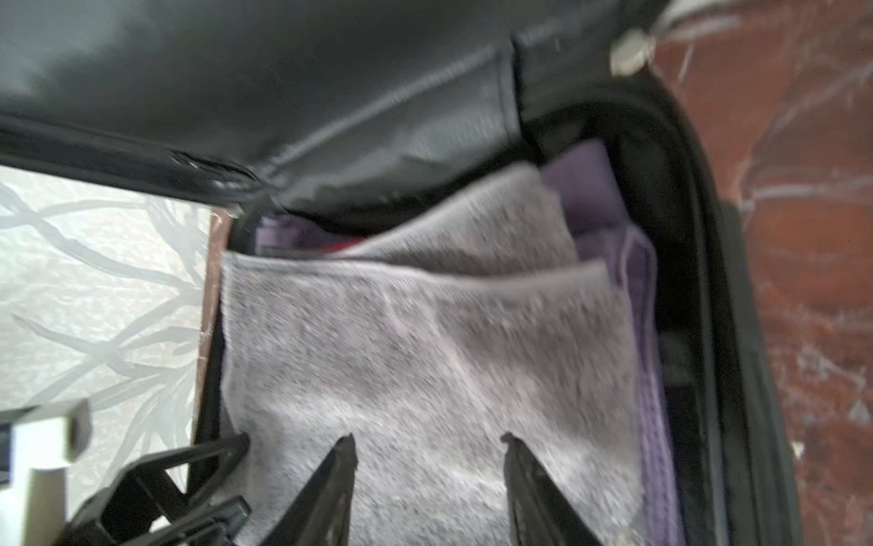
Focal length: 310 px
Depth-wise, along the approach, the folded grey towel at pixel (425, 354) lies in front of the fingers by 6 cm.
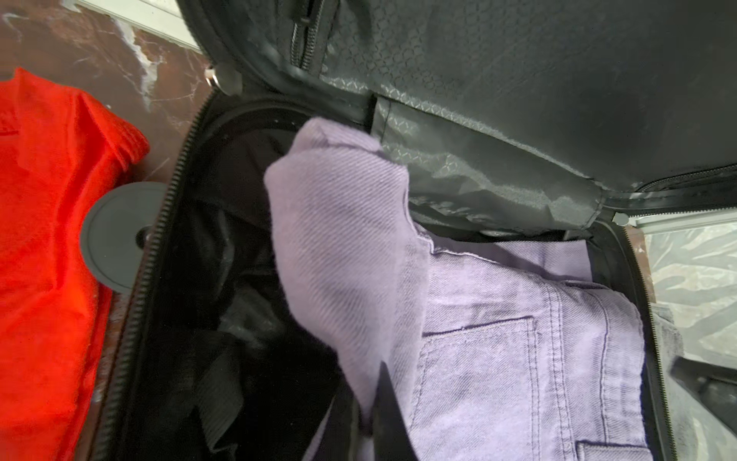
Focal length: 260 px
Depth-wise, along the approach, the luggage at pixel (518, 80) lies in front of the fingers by 9 cm.
